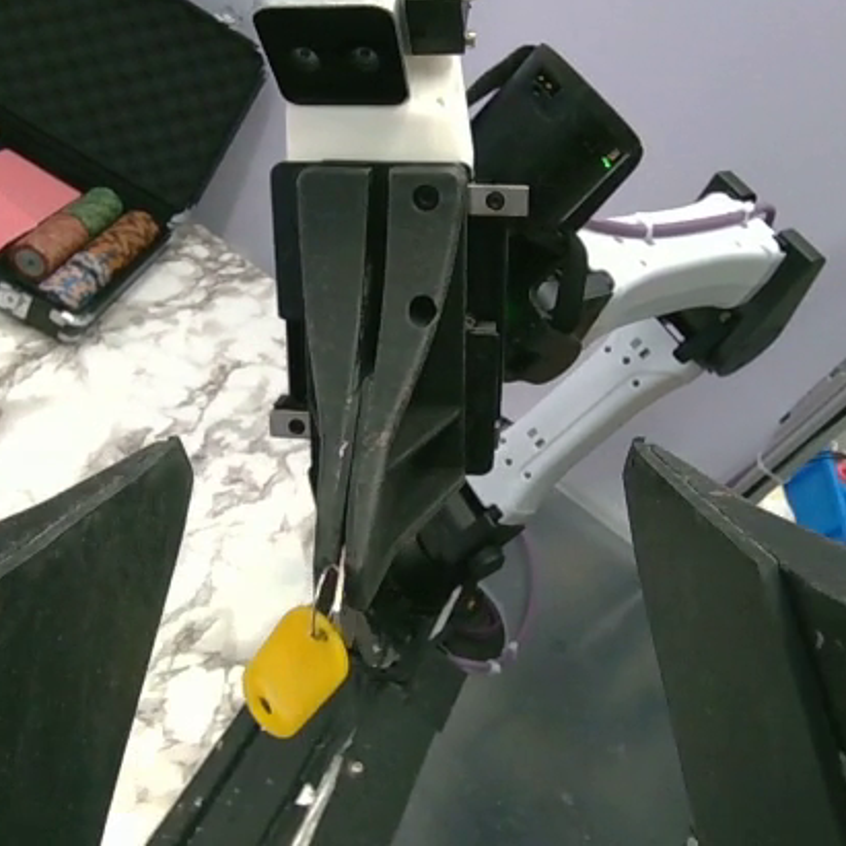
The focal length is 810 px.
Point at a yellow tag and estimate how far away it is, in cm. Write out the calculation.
Pixel: (295, 676)
Edge pixels: (264, 645), (325, 700)
Size in pixels = sqrt((325 - 264)**2 + (700 - 645)**2) = 82 px
Real size ~ 2.1 cm
Depth = focal length * real size / size in pixels = 810 * 2.1 / 82 = 20.7 cm
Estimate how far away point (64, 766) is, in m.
0.102
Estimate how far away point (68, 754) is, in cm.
10.4
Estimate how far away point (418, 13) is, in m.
0.229
